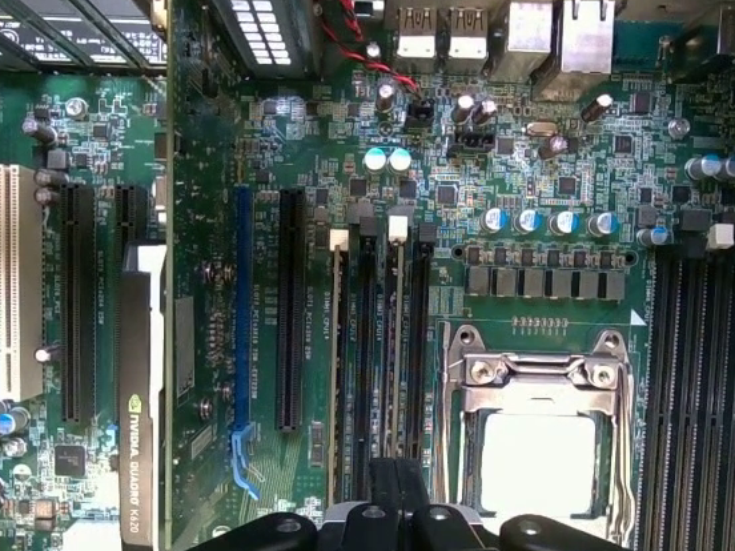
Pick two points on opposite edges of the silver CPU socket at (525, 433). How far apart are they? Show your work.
Actual size ~ 6.6 cm
Opposite edges: (461, 431), (630, 437)
Size in the image = sqrt((630 - 461)**2 + (437 - 431)**2) = 169 px
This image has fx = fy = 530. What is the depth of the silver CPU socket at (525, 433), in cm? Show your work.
Distance from the camera = focal length * actual size / size in the image = 530 * 6.6 / 169 = 20.7 cm
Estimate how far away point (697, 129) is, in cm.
19.8
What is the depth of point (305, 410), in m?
0.205
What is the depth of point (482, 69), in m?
0.196
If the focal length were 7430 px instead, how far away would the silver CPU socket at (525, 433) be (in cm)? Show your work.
Distance from the camera = focal length * actual size / size in the image = 7430 * 6.6 / 169 = 290.2 cm
